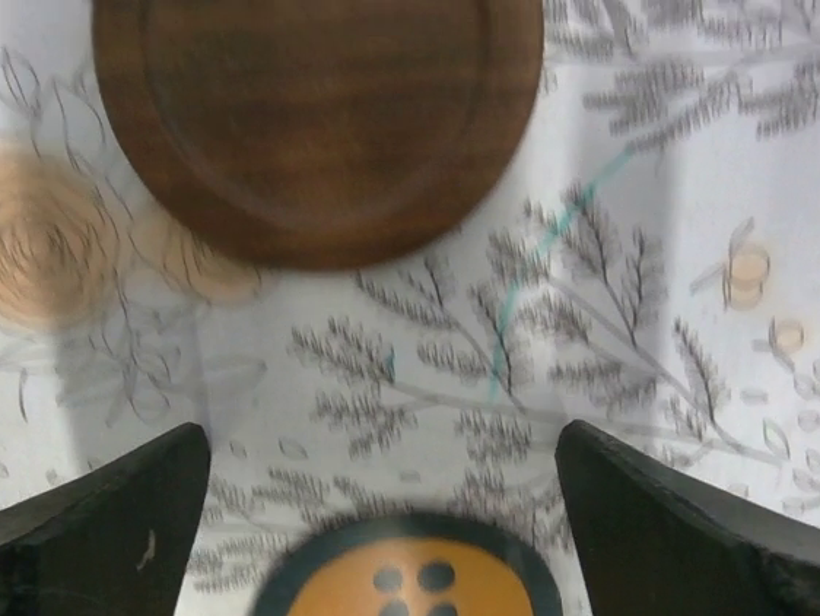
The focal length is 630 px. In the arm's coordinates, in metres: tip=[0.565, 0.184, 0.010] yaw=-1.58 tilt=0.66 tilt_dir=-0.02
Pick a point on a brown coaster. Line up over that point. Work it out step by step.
Brown coaster: at (317, 117)
Where the gripper would land: (382, 432)
Offset right in the picture ~ -0.013 m
Offset up in the picture ~ 0.070 m
Picture right, in the arm's axes = (cos(yaw), sin(yaw)) = (cos(-1.58), sin(-1.58)) = (-0.009, -1.000)
Picture up, in the arm's axes = (-sin(yaw), cos(yaw)) = (1.000, -0.009)
Move = offset right * picture right + offset up * picture up = -0.013 * (-0.009, -1.000) + 0.070 * (1.000, -0.009) = (0.070, 0.012) m
Goal = tip + move = (0.565, 0.184) + (0.070, 0.012) = (0.635, 0.196) m
Length of the move = sqrt(0.070**2 + 0.012**2) = 0.071 m
Lined up to begin with (within 0.02 m)? 0.071 >= 0.02, so no
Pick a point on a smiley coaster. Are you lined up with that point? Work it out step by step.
Smiley coaster: at (407, 613)
Where the gripper would land: (382, 432)
Offset right in the picture ~ 0.006 m
Offset up in the picture ~ -0.050 m
Picture right, in the arm's axes = (cos(yaw), sin(yaw)) = (cos(-1.58), sin(-1.58)) = (-0.009, -1.000)
Picture up, in the arm's axes = (-sin(yaw), cos(yaw)) = (1.000, -0.009)
Move = offset right * picture right + offset up * picture up = 0.006 * (-0.009, -1.000) + (-0.050) * (1.000, -0.009) = (-0.050, -0.006) m
Goal = tip + move = (0.565, 0.184) + (-0.050, -0.006) = (0.515, 0.178) m
Length of the move = sqrt((-0.050)**2 + (-0.006)**2) = 0.050 m
Lined up (within 0.02 m)? 0.050 >= 0.02, so no
